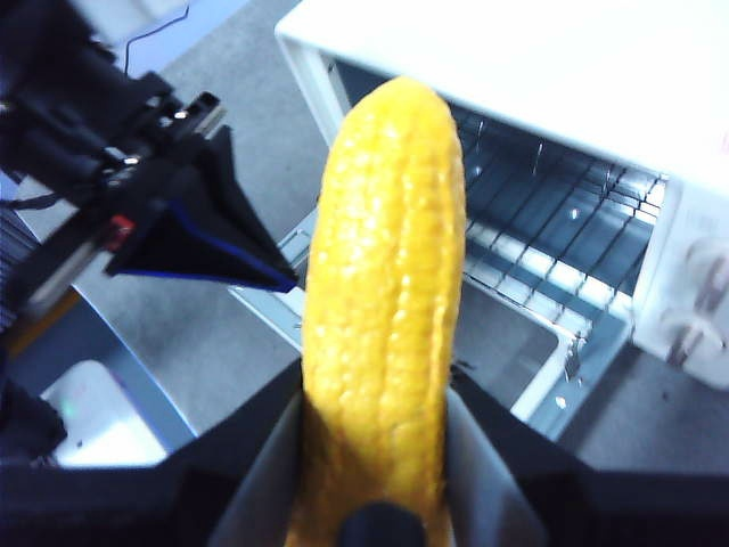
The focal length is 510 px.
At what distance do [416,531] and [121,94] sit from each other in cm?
22.8

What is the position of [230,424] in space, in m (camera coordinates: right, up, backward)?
(-0.026, -0.028, -0.094)

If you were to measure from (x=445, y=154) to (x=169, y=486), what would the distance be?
3.11 inches

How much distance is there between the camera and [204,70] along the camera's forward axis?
0.740m

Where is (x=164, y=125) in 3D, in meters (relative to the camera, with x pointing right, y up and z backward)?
(-0.102, 0.071, -0.251)

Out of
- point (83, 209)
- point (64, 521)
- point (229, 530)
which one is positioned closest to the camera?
point (64, 521)

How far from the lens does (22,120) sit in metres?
0.217

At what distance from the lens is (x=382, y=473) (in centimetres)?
10.4

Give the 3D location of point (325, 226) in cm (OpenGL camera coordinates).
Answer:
(-1.0, 1.0, -10.8)

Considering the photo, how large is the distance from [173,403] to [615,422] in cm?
36.6

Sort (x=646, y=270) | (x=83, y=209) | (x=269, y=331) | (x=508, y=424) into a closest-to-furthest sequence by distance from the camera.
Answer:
(x=508, y=424)
(x=83, y=209)
(x=646, y=270)
(x=269, y=331)

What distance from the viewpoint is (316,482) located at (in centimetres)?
10.7

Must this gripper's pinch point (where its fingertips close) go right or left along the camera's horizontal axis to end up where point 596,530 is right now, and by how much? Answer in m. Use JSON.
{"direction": "right", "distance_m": 0.025}

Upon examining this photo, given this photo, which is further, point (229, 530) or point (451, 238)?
point (451, 238)

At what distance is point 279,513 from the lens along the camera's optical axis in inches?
4.03

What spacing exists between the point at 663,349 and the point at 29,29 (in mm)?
390

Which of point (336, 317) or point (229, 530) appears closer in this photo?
point (229, 530)

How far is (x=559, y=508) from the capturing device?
0.066 m

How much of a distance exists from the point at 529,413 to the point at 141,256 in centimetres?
28.7

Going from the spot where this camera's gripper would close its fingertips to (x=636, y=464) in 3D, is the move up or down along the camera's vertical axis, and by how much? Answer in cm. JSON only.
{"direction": "down", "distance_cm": 10.6}

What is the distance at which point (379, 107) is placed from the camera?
0.352ft

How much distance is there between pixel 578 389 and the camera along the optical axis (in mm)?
387

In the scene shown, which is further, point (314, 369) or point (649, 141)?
point (649, 141)

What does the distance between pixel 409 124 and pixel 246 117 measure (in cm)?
60.2

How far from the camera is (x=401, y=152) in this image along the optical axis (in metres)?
0.104

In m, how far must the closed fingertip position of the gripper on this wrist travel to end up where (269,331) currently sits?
0.362

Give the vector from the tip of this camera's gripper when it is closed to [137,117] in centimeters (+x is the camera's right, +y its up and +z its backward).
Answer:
(-10.8, 9.7, -10.4)
